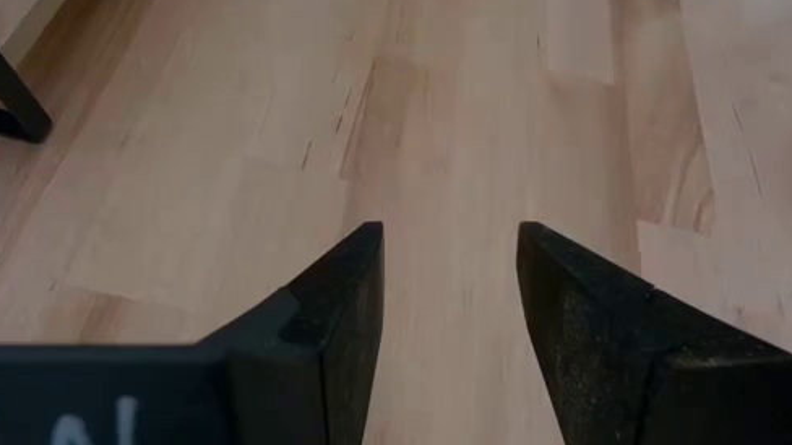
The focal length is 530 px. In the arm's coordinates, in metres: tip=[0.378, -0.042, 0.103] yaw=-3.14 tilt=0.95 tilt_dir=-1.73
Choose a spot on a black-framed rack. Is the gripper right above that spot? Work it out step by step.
Black-framed rack: pixel (20, 120)
Going straight down, the gripper lands at: (376, 364)
Error right in the image ≈ -0.140 m
Error up in the image ≈ 0.074 m
Image right, in the arm's axes = (cos(yaw), sin(yaw)) = (cos(-3.14), sin(-3.14)) = (-1.000, -0.002)
Image up, in the arm's axes = (-sin(yaw), cos(yaw)) = (0.002, -1.000)
Move = error right * image right + error up * image up = -0.140 * (-1.000, -0.002) + 0.074 * (0.002, -1.000) = (0.140, -0.074) m
Target = tip + move = (0.378, -0.042) + (0.140, -0.074) = (0.518, -0.116) m
Length of the move = sqrt(0.140^2 + (-0.074)^2) = 0.158 m
Lined up (within 0.02 m)? 0.158 >= 0.02, so no
